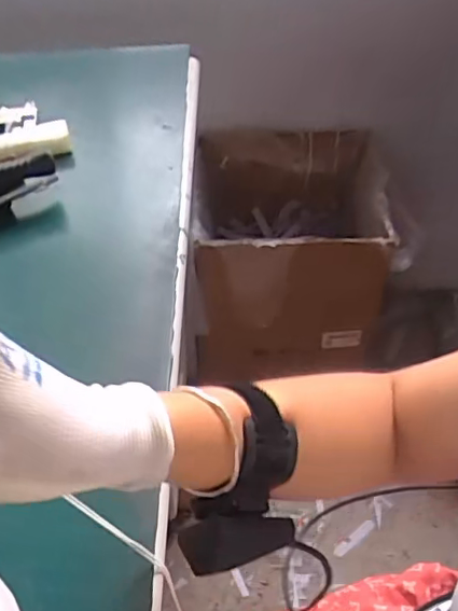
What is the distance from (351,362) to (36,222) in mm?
907

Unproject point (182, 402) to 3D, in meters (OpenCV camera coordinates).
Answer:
(-0.024, 0.050, 0.305)

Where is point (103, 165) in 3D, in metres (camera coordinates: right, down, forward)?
(-0.150, -0.154, 0.770)

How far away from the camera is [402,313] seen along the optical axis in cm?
167.2

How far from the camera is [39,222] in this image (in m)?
0.690

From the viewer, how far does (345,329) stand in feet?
4.413

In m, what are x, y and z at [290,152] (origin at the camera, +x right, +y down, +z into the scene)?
(0.126, -0.304, 1.445)

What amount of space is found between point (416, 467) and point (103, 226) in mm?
469

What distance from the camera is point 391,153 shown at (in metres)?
1.599

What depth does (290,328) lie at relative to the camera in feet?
4.232

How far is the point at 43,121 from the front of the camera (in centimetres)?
78.1

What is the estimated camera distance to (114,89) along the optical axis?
2.938 ft

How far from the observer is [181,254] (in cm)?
64.2

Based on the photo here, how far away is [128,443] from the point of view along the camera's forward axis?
0.252 meters

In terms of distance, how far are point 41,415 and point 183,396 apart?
0.308 feet
